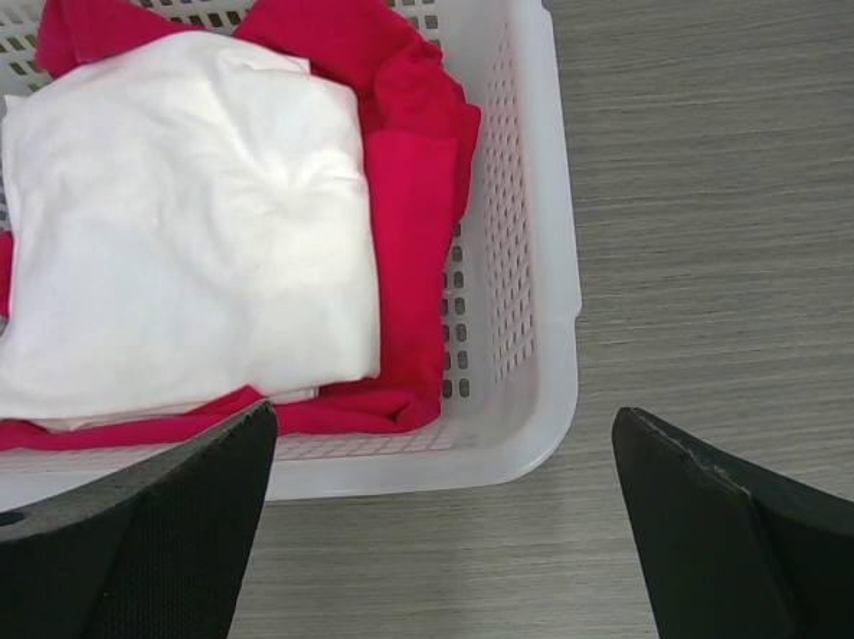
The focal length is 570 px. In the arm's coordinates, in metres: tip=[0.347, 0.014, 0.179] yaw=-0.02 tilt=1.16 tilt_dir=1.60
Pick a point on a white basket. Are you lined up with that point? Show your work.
White basket: at (510, 305)
Going straight down, the gripper lands at: (466, 443)
Error right in the image ≈ 0.018 m
Error up in the image ≈ 0.066 m
Image right, in the arm's axes = (cos(yaw), sin(yaw)) = (cos(-0.02), sin(-0.02)) = (1.000, -0.020)
Image up, in the arm's axes = (-sin(yaw), cos(yaw)) = (0.020, 1.000)
Move = error right × image right + error up × image up = 0.018 × (1.000, -0.020) + 0.066 × (0.020, 1.000) = (0.019, 0.066) m
Target = tip + move = (0.347, 0.014) + (0.019, 0.066) = (0.366, 0.080) m
Distance to move = √(0.019² + 0.066²) = 0.069 m
Lined up (within 0.02 m)? 0.069 ≥ 0.02, so no
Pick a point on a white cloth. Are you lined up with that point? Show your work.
White cloth: at (187, 186)
Going straight down, the gripper lands at: (466, 443)
Error right in the image ≈ -0.142 m
Error up in the image ≈ 0.131 m
Image right, in the arm's axes = (cos(yaw), sin(yaw)) = (cos(-0.02), sin(-0.02)) = (1.000, -0.020)
Image up, in the arm's axes = (-sin(yaw), cos(yaw)) = (0.020, 1.000)
Move = error right × image right + error up × image up = -0.142 × (1.000, -0.020) + 0.131 × (0.020, 1.000) = (-0.139, 0.134) m
Target = tip + move = (0.347, 0.014) + (-0.139, 0.134) = (0.208, 0.148) m
Distance to move = √((-0.139)² + 0.134²) = 0.193 m
Lined up (within 0.02 m)? 0.193 ≥ 0.02, so no
